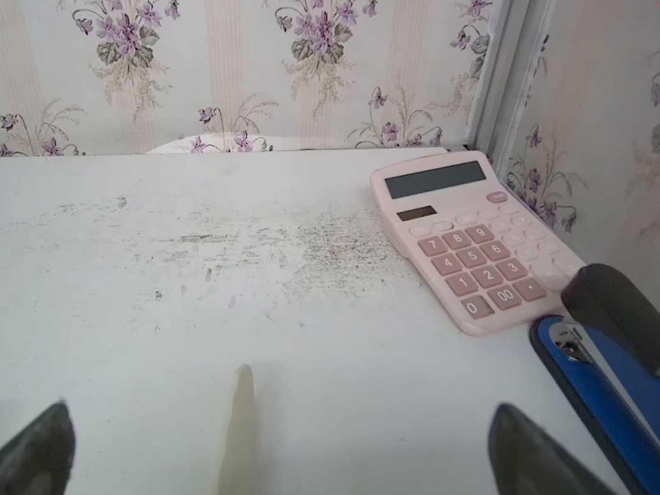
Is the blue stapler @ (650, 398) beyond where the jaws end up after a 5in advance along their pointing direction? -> No
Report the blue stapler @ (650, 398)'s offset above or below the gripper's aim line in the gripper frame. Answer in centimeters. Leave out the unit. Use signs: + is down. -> +8
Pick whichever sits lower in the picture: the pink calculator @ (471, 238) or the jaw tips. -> The jaw tips
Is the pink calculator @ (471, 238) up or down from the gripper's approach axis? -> down
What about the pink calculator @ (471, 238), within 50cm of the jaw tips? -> Yes
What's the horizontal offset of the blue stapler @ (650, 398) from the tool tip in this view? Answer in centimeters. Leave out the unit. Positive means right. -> +18
